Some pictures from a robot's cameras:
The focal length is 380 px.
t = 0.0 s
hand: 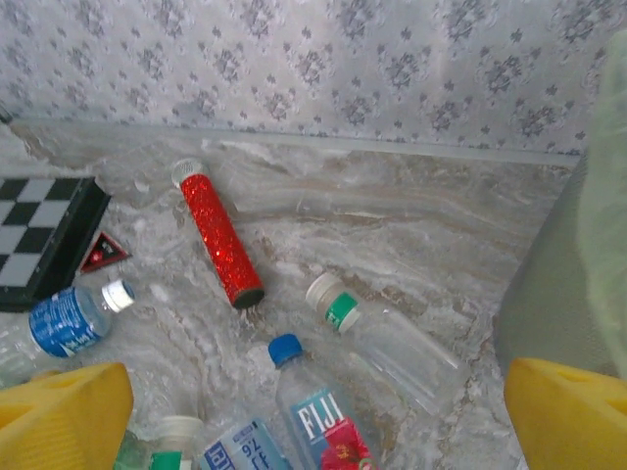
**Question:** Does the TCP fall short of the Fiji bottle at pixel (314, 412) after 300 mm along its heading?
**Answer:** No

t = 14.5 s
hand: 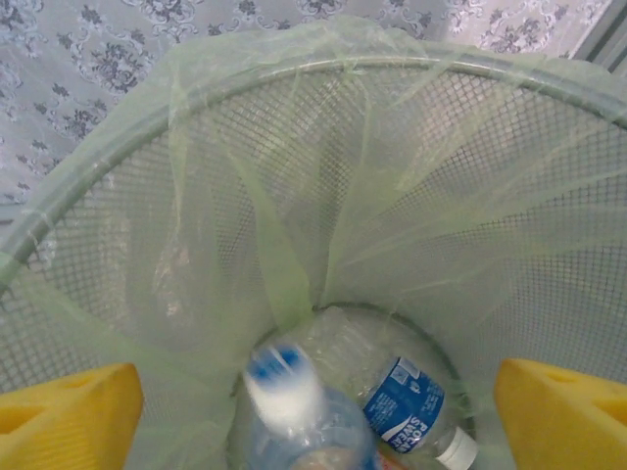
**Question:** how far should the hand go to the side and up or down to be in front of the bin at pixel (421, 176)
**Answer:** Move 55 mm to the right and 15 mm up.

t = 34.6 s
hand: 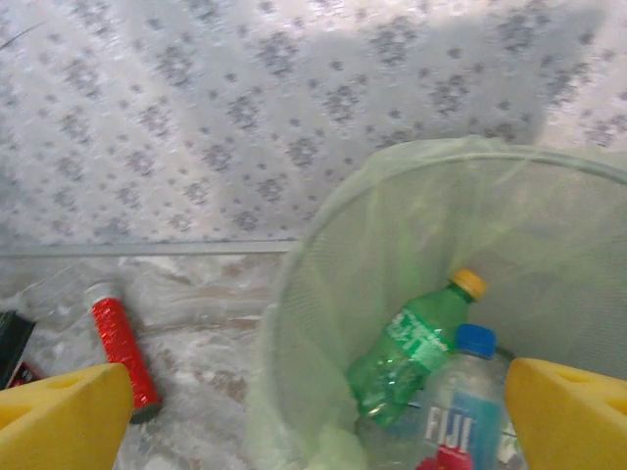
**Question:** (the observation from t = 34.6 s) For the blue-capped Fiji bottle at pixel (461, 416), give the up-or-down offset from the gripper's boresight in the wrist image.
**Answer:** Looks like 172 mm down.

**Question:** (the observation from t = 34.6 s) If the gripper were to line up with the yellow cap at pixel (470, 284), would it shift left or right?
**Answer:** That's right.

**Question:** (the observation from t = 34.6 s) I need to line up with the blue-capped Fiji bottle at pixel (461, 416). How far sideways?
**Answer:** About 109 mm to the right.

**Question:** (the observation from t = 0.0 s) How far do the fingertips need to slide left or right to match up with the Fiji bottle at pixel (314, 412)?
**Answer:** Should be 1 mm to the left.

